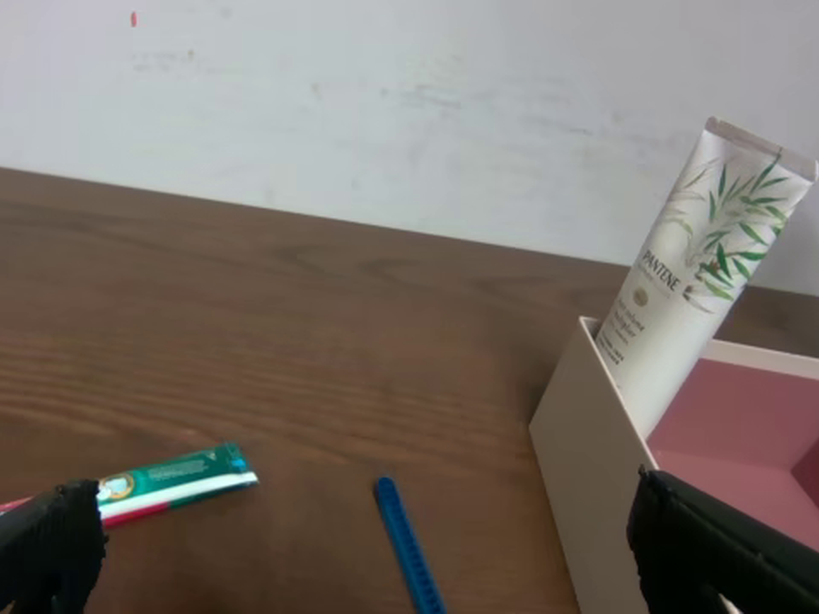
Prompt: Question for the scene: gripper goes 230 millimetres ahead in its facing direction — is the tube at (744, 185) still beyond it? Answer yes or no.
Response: no

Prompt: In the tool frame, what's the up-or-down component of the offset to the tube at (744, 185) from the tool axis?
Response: up 17 millimetres

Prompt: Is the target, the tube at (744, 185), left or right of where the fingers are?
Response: right

